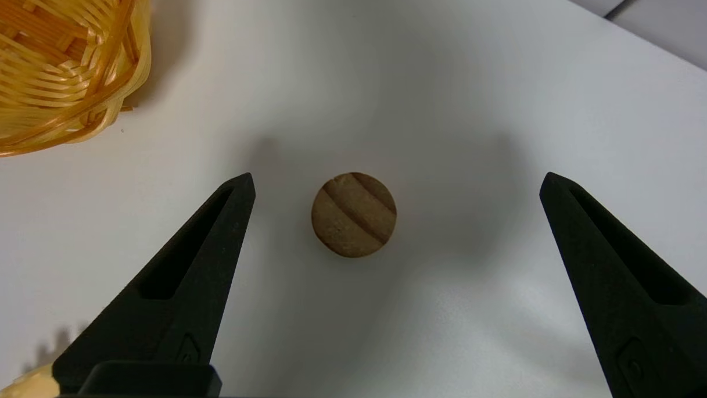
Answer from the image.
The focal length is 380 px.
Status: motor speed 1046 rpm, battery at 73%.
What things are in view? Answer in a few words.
A woven basket, a small round brown piece, black gripper fingers

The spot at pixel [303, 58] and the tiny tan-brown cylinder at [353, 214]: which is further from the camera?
The spot at pixel [303, 58].

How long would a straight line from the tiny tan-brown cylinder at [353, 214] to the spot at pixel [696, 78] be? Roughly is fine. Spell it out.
One hundred sixty-five millimetres.

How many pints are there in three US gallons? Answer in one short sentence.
There are 24 US pints in three US gallons.

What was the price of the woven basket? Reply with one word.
Unknown

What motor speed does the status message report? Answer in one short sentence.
The reported motor speed is 1046 rpm.

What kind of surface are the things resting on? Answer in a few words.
A smooth white surface

